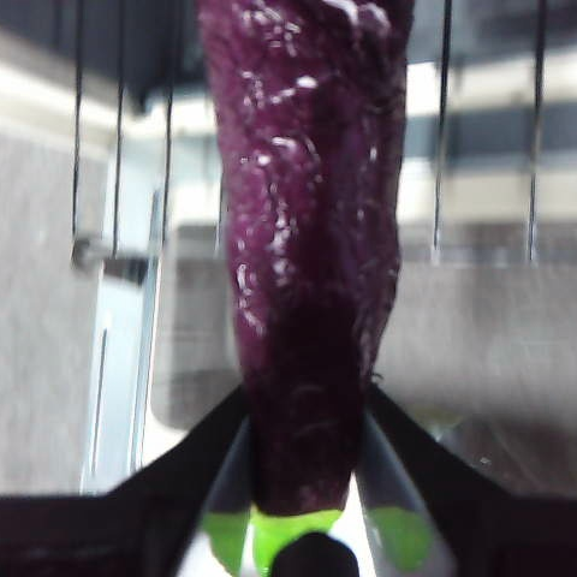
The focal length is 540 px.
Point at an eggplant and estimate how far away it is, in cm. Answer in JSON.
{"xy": [307, 230], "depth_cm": 8.7}
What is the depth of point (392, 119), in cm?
8.7
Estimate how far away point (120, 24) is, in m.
0.21
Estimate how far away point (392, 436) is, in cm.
10.0
